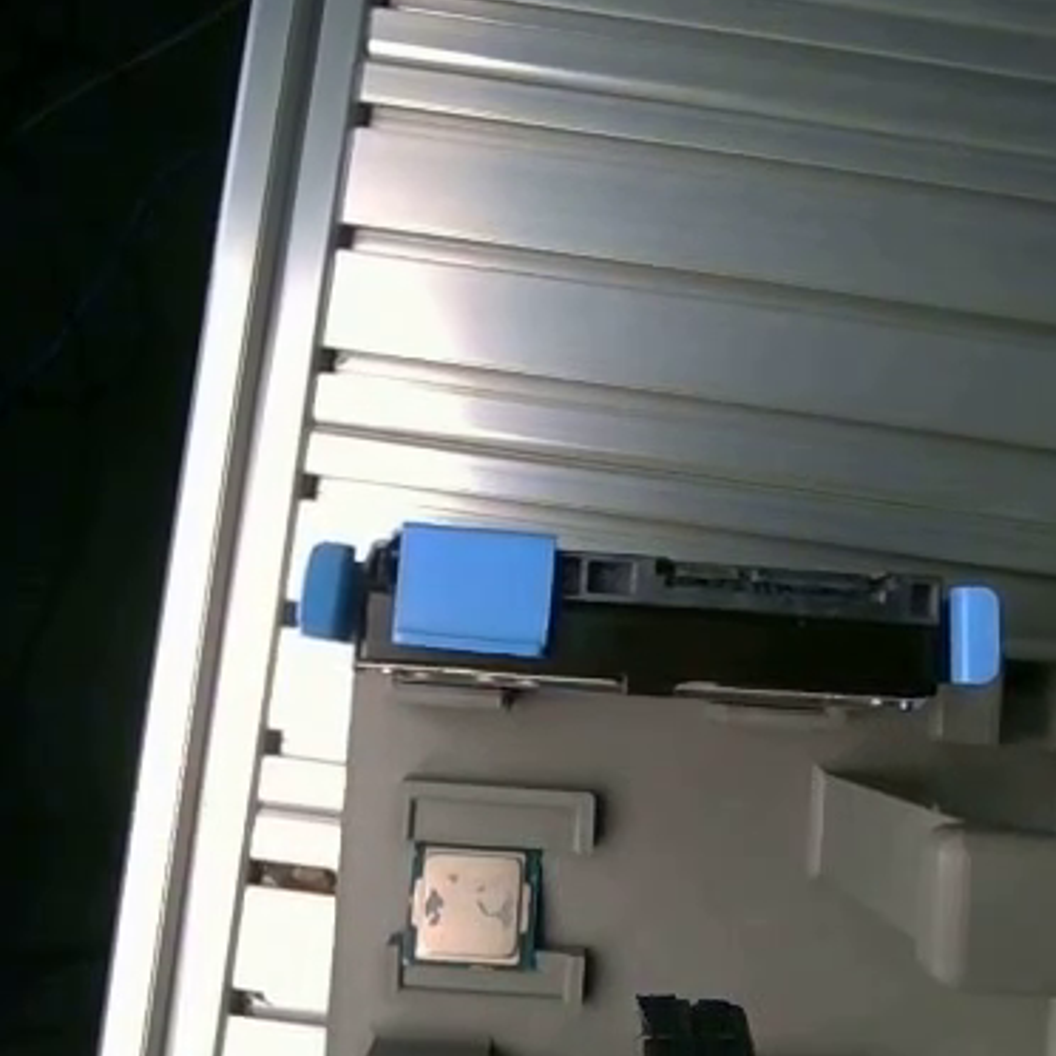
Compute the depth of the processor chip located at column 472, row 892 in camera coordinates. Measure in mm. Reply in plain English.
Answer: The processor chip located at column 472, row 892 is at a depth of 328 millimetres.
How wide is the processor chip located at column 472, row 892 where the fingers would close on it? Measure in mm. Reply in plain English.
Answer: The width across the processor chip located at column 472, row 892 works out to 34 millimetres.
